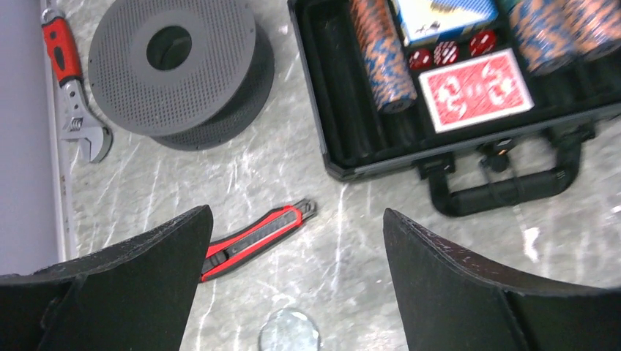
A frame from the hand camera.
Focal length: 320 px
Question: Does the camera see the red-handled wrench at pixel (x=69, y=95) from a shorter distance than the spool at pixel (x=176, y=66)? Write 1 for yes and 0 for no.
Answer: 0

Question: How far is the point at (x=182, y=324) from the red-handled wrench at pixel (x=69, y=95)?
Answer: About 44.4cm apart.

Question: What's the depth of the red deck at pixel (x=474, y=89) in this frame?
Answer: Looks like 31.2cm.

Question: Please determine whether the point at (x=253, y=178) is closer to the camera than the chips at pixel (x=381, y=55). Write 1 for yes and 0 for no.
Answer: 0

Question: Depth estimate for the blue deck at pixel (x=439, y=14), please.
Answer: The blue deck at pixel (x=439, y=14) sits about 32.9cm away.

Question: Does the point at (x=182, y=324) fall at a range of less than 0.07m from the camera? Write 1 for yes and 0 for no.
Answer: 0

